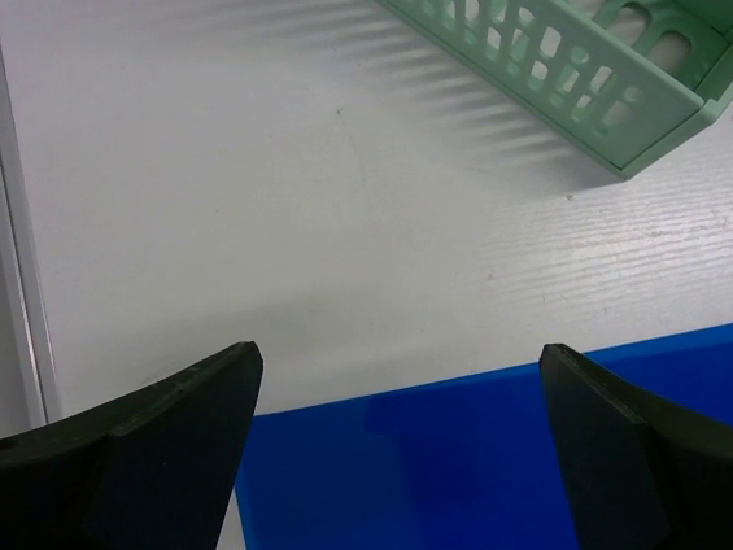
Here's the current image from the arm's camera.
How far away from the viewer does the green rack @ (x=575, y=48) sit? Around 181 mm.
How far away from the viewer does the blue folder sit? Around 250 mm.
Side of the green rack with respect to the end effector: left or right? Right.
How far left/right must the TCP travel to sit in line with the blue folder? Right 6 mm.
